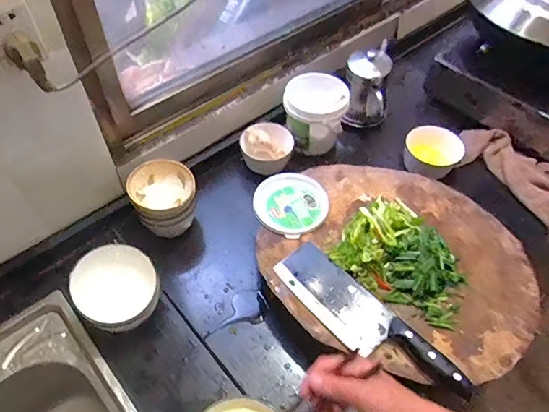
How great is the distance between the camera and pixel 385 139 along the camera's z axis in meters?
0.914

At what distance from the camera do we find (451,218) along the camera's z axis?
0.724 m

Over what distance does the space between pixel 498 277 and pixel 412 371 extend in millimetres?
211

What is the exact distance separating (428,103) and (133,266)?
756 mm

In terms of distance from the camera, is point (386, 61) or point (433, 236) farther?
point (386, 61)

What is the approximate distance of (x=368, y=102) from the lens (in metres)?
0.884

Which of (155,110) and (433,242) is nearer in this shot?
(433,242)

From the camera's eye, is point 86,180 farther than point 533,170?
No

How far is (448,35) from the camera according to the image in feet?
3.385

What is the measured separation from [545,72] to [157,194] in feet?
2.811

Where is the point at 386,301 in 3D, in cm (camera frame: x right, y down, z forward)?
(16.3, 14.0, 62.0)

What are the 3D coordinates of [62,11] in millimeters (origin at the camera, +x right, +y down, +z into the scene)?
(-267, -244, 516)

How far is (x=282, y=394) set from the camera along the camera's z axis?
60.7 cm

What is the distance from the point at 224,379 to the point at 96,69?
1.621 feet

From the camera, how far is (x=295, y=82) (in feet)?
2.753

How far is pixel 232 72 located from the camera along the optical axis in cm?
81.4

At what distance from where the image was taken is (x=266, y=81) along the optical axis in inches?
33.93

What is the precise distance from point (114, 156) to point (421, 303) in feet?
1.772

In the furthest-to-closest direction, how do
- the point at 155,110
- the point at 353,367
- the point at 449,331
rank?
the point at 155,110 → the point at 449,331 → the point at 353,367

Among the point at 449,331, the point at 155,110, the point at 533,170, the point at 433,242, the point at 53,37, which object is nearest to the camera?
the point at 53,37

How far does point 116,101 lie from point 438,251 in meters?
0.563

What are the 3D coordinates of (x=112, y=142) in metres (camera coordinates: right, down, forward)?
(-0.271, -0.106, 0.683)

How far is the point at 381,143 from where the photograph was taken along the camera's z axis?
3.025ft
